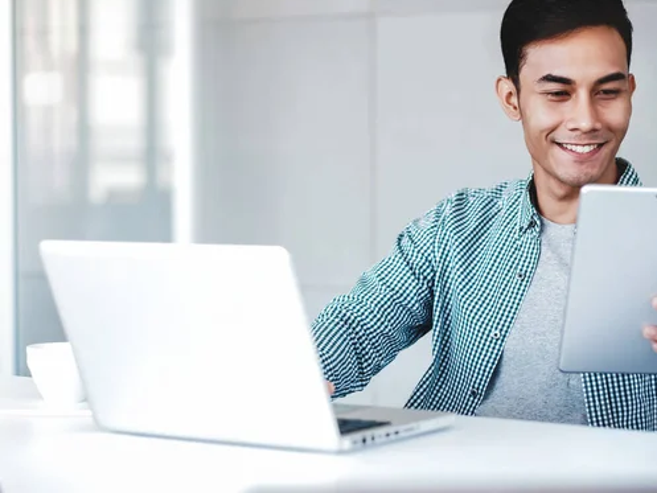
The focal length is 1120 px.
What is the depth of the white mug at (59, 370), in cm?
180.1
